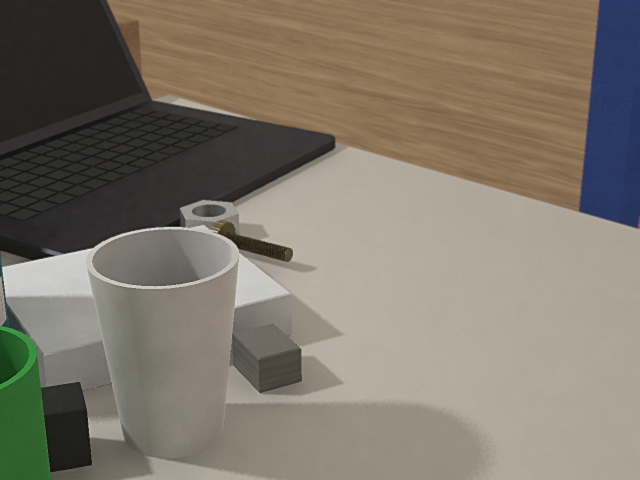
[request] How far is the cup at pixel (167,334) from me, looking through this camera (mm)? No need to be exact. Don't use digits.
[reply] five hundred twenty-five millimetres
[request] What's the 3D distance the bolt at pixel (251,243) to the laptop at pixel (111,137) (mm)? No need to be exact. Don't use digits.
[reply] two hundred seventy-six millimetres
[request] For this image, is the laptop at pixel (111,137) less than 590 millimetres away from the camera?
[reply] nope
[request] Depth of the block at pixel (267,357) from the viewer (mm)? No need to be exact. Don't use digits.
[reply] six hundred twelve millimetres
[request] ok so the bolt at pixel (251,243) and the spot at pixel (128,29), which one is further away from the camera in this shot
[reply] the spot at pixel (128,29)
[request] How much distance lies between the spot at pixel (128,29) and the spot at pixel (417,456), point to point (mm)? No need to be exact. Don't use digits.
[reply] two thousand seven hundred eighty-one millimetres
